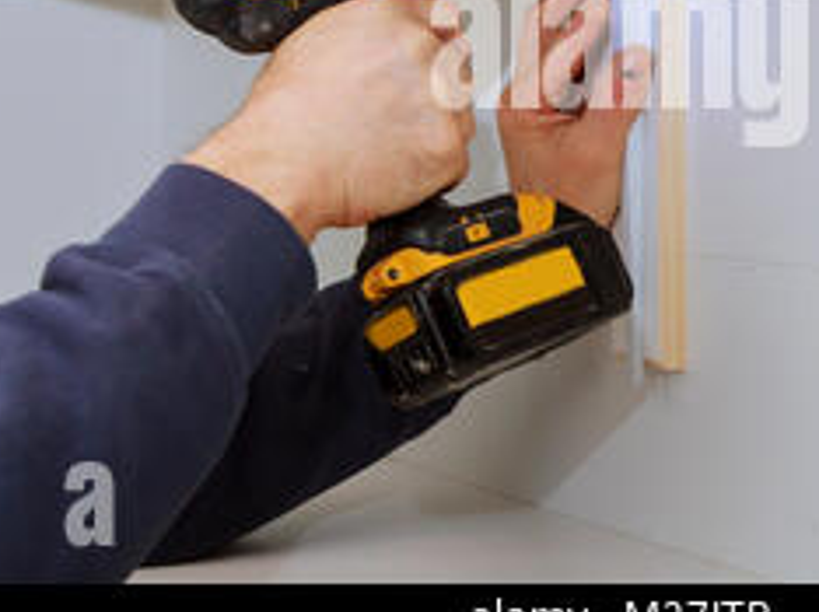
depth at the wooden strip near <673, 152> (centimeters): 101.6
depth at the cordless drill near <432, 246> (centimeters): 93.7
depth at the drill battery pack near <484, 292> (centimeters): 93.1
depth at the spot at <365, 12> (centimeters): 87.2
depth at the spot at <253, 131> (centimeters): 80.7
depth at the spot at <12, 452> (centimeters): 70.7
